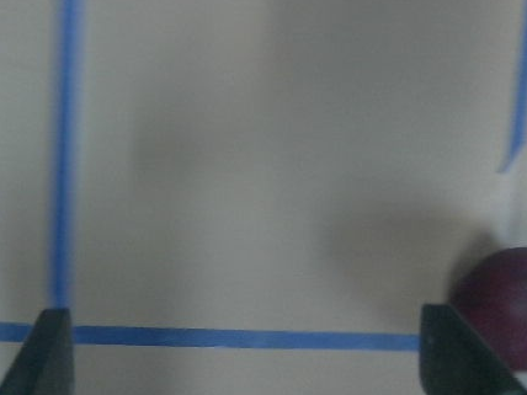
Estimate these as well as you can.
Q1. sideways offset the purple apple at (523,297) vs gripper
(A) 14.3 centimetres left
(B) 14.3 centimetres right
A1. B

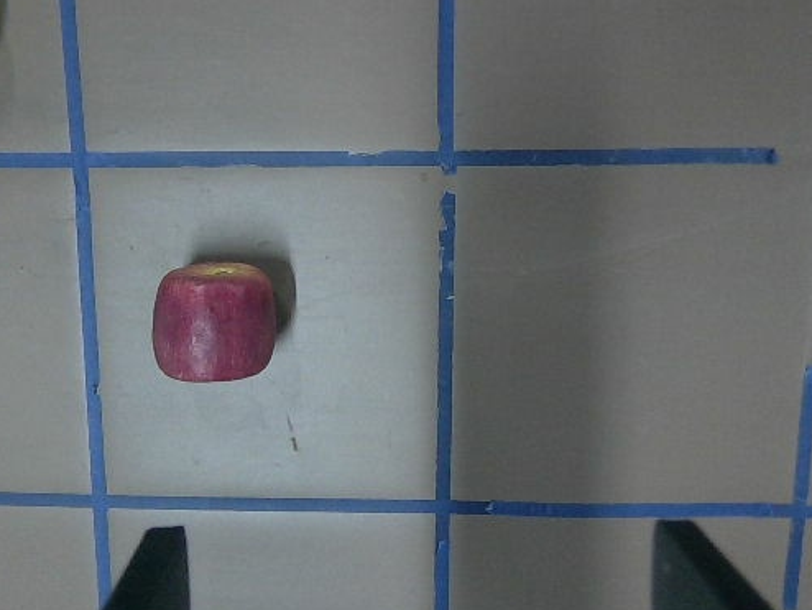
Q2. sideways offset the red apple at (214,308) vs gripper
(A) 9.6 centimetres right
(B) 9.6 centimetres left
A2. B

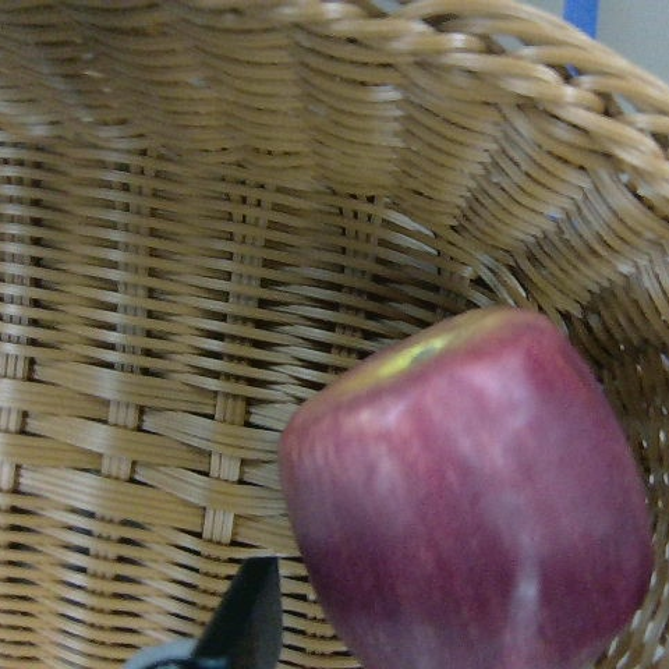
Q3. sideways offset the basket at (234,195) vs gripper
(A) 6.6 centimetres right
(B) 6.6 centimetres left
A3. B

